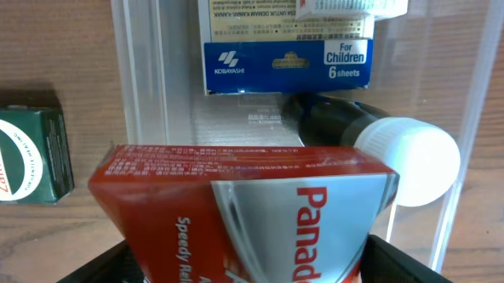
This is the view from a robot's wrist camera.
1. After a horizontal flip of this frame, like a selfie preview, where would the green Zam-Buk box near (20, 166) appear: left or right?
Right
2. Would a small pan to the right move the container near (435, 43) closer to the edge of the picture?
No
